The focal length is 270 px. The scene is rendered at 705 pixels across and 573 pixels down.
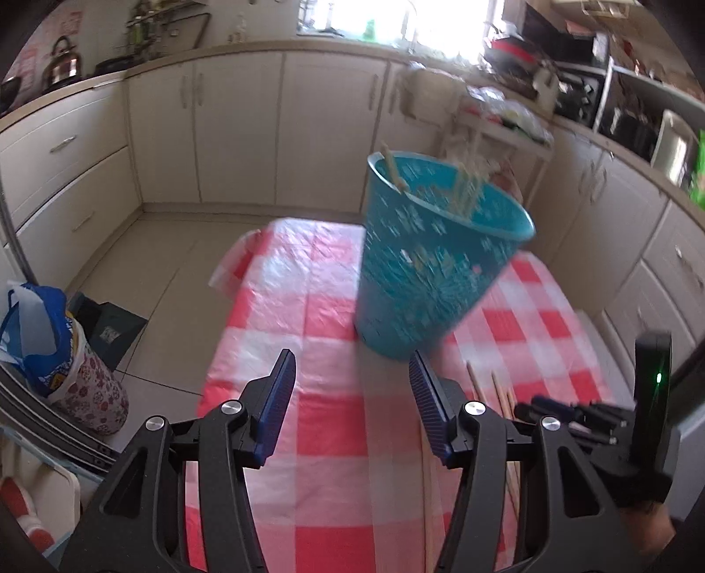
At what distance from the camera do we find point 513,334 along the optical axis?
0.978 feet

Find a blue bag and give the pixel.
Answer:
(39, 334)

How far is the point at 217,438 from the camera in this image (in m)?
0.060

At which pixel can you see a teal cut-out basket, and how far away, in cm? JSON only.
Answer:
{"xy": [435, 255], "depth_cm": 16.0}

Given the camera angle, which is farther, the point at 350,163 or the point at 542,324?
the point at 350,163

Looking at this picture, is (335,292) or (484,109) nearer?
(335,292)

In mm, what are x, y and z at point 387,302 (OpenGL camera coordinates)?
(28, -12, -208)

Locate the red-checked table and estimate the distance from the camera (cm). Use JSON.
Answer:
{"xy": [326, 423], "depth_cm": 19.6}

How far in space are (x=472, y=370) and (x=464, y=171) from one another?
199 millimetres

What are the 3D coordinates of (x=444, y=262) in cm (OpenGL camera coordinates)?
(5.8, 1.5, -16.1)

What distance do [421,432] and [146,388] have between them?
2.344ft

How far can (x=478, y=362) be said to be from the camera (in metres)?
0.262

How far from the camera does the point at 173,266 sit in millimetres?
869

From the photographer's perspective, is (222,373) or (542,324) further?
(542,324)

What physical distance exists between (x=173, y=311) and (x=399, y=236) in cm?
82.8

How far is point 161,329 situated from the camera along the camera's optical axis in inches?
26.65

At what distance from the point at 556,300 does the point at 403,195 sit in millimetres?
385

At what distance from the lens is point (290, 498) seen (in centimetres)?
14.5

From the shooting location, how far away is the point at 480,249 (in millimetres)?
147

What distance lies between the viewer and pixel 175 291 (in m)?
0.791
